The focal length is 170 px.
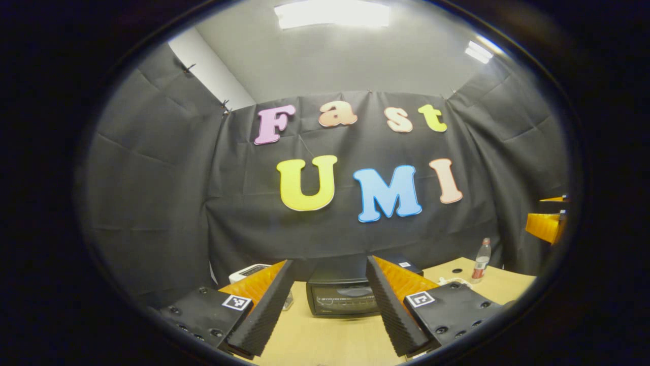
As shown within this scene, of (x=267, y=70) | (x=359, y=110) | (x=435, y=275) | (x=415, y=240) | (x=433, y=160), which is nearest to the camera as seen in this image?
(x=435, y=275)

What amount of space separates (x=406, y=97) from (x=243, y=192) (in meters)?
1.482

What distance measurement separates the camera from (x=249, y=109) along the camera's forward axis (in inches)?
44.69

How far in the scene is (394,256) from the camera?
0.546 m

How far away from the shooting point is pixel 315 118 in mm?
1037

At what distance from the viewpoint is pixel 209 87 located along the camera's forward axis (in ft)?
3.489

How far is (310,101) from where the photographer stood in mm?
1111

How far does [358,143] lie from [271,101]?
859mm

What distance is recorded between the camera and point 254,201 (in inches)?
33.51

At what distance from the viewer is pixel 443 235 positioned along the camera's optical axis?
682 millimetres

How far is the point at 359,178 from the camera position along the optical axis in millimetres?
849

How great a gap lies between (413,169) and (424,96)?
0.934m

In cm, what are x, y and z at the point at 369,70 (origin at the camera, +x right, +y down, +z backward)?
(59.8, -174.4, -159.6)

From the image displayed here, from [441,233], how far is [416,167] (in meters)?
0.457

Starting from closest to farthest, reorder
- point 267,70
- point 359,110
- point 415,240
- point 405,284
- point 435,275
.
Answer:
point 405,284 → point 435,275 → point 415,240 → point 359,110 → point 267,70

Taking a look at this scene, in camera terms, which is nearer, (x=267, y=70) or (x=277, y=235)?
(x=277, y=235)

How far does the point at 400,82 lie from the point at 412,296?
254.0 cm

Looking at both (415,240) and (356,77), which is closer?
(415,240)

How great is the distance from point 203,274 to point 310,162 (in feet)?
3.256

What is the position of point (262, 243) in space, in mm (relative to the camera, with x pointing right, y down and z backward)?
(-339, 354, -778)

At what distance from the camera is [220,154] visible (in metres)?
0.928

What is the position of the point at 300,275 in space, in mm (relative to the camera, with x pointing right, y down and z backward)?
(-128, 532, -727)
